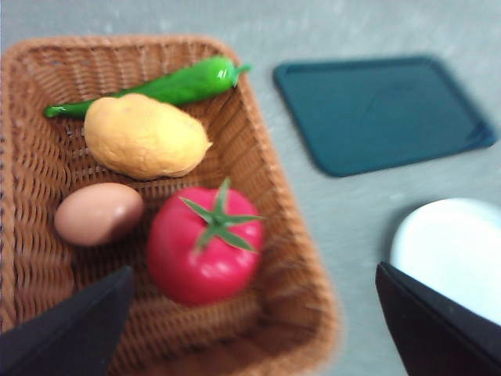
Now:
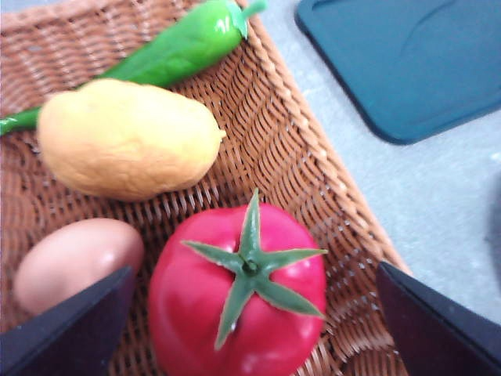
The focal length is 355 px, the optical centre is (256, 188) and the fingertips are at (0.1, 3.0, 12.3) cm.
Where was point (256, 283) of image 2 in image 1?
[218, 230]
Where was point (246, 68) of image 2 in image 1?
[231, 105]
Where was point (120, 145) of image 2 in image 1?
[143, 137]
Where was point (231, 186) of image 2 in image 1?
[208, 182]
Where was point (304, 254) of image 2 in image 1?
[250, 219]
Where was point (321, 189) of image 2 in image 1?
[267, 190]
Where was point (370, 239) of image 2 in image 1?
[292, 223]
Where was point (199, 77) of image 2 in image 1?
[197, 104]
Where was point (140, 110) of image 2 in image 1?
[159, 118]
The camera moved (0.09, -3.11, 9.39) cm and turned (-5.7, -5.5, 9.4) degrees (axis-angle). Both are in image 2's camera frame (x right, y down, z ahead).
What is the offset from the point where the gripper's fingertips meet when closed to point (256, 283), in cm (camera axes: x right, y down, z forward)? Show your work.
In image 1: (218, 230)
Lens distortion: small
Without the rotation = (218, 230) rotated by (5.7, 5.5, -9.4) degrees = (257, 197)
Shift in y = 197 - 283 = -86 px
Pixels from centre = 197 - 188 = 9 px
Depth = (focal length * move down - pixels from centre * move ahead) / shift = (355 * (-3.11) - 9 * 9.39) / (-86) = (-1104.05 - 84.51) / (-86) = -1188.56 / (-86) = 13.8 cm
Right of the camera = (x - centre x) * depth / focal length = (256 - 256) * 13.8 / 355 = 0.0 cm
Down from the camera = (y - centre y) * depth / focal length = (283 - 188) * 13.8 / 355 = 3.7 cm
From the fingertips = (right, down, depth) - fingertips = (0.0, 3.7, 13.8) - (0.1, 3.0, 12.3) = (-0.1, 0.7, 1.5) cm
Would the fingertips close on that exact spot? maybe
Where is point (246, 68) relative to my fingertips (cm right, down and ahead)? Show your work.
In image 1: (231, 105)
Lens distortion: small
Without the rotation = (231, 105) rotated by (5.7, 5.5, -9.4) degrees = (248, 70)
Shift in x = 248 - 246 = 2 px, too small to triangulate
Depth: about 22.3 cm
Right of the camera = (x - centre x) * depth / focal length = (246 - 256) * 22.3 / 355 = -0.6 cm
Down from the camera = (y - centre y) * depth / focal length = (68 - 188) * 22.3 / 355 = -7.5 cm
From the fingertips = (right, down, depth) - fingertips = (-0.6, -7.5, 22.3) - (0.1, 3.0, 12.3) = (-0.7, -10.5, 10.0) cm
Would the fingertips close on that exact spot? no
